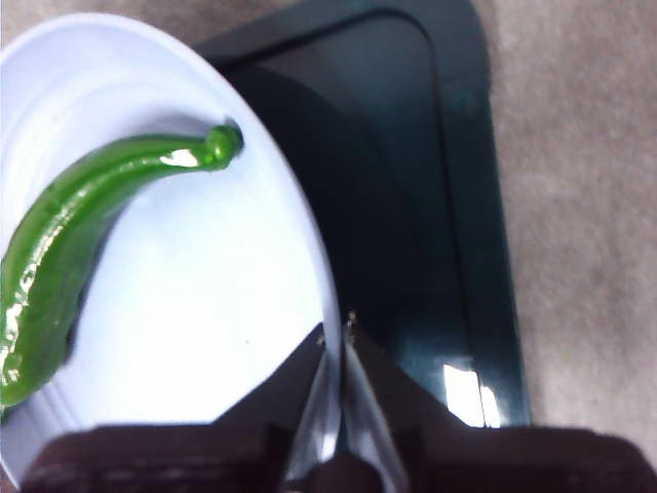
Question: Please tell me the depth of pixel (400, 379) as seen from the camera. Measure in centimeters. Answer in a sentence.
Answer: The camera sees pixel (400, 379) at a depth of 9.6 centimeters.

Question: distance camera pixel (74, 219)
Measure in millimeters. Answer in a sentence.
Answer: Measured from the camera, pixel (74, 219) is 164 millimeters away.

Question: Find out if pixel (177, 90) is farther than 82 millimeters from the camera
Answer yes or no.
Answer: yes

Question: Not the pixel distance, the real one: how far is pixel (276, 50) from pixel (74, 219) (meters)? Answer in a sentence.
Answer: Pixel (276, 50) and pixel (74, 219) sit about 0.092 meters from each other.

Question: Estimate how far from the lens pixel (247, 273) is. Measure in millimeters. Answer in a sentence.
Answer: The camera sees pixel (247, 273) at a depth of 157 millimeters.

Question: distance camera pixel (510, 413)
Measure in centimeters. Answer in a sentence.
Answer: The distance between the lens and pixel (510, 413) is 13.0 centimeters.

